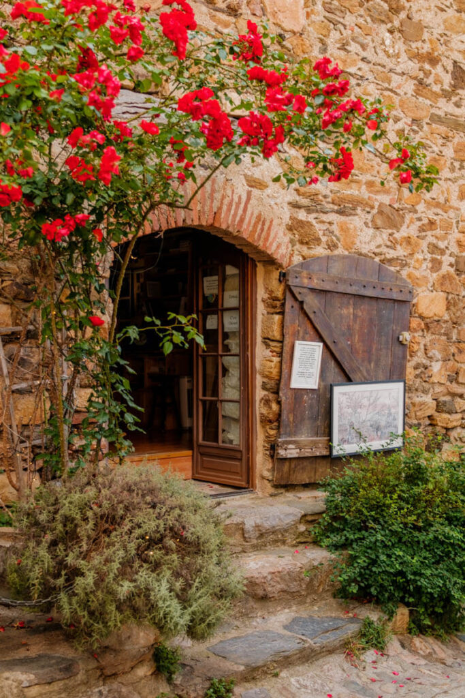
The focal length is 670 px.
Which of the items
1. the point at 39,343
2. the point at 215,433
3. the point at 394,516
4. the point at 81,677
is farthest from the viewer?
the point at 215,433

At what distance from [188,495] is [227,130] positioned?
1.54 m

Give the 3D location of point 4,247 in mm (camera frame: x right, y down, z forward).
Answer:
(-1081, -483, 3168)

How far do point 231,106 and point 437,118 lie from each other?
2.18m

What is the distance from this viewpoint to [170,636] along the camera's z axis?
8.44 ft

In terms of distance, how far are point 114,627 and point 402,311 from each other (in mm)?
3546

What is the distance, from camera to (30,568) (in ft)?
8.17

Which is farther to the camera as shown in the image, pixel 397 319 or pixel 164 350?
pixel 397 319

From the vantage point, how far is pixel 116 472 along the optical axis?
9.07ft

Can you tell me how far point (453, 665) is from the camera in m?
3.59

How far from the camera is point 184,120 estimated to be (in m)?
2.93

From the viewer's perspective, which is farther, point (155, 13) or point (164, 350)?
point (155, 13)

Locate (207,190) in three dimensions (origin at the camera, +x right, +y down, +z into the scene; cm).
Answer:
(-15, -97, 408)

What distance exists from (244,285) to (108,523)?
2.47 meters

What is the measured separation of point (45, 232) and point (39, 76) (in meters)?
0.55

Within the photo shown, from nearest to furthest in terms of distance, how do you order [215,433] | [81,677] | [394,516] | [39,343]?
[81,677] → [39,343] → [394,516] → [215,433]

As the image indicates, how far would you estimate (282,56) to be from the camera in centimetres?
334

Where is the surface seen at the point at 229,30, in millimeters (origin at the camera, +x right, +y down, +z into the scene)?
(-17, -2041, 4285)

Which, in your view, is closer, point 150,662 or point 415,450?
point 150,662

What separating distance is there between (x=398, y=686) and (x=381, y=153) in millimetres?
3635

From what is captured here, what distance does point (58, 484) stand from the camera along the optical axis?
2852 mm

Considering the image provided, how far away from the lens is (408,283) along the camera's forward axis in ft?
17.3

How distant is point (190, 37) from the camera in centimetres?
323
